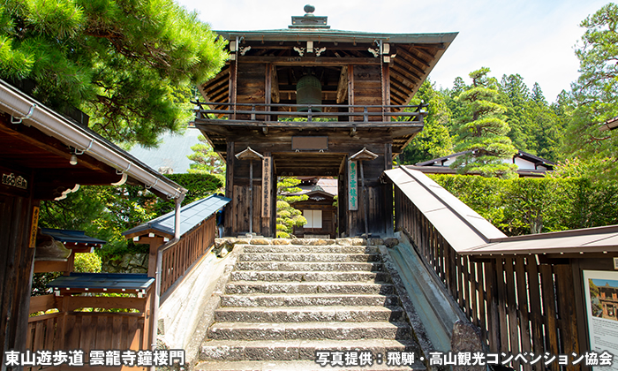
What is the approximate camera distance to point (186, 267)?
5797 millimetres

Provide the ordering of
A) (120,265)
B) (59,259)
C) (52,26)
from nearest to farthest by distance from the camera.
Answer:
1. (52,26)
2. (59,259)
3. (120,265)

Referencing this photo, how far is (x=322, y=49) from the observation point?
1026 cm

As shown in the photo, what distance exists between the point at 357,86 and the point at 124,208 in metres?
7.92

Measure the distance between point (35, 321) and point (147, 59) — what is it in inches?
163

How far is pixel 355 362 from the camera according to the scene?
426 centimetres

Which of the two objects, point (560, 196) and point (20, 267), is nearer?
point (20, 267)

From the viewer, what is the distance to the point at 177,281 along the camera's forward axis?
5301 millimetres

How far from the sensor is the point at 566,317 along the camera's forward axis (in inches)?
115

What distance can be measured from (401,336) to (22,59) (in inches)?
223

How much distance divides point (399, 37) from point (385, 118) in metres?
2.39

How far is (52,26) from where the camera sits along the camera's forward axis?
4.14 metres

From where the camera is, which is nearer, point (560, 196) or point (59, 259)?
point (59, 259)

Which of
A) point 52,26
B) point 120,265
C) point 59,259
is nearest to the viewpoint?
point 52,26

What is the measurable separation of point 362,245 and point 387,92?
5327 millimetres

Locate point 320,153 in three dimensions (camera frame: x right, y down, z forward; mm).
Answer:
(357, -965, 10320)

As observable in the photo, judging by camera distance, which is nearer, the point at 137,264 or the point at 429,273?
the point at 429,273

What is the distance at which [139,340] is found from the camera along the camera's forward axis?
14.5 feet

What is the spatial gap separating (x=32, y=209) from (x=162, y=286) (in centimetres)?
198

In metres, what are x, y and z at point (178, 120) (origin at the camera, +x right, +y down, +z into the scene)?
(-2.45, -1.22, 6.48)

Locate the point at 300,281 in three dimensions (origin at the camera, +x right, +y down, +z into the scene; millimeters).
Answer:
(-150, 1715, 6172)

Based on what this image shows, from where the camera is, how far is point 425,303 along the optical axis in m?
5.20

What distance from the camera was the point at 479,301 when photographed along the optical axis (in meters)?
4.11
